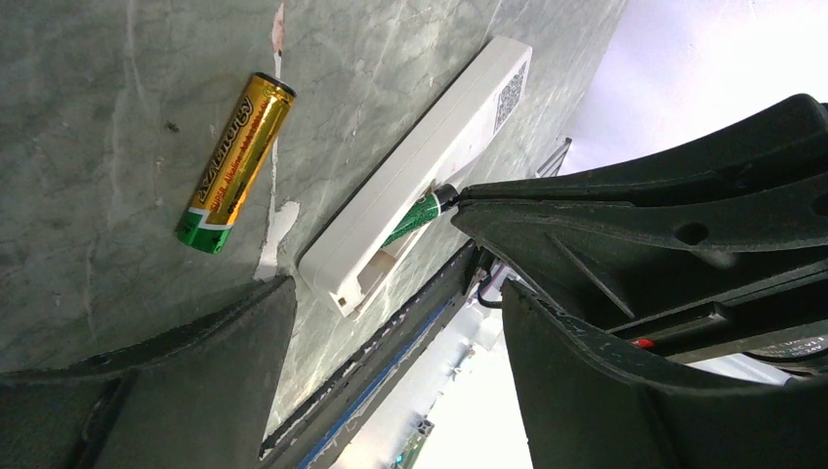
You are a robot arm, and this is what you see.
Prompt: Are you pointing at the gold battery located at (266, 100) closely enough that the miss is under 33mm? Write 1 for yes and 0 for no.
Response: 0

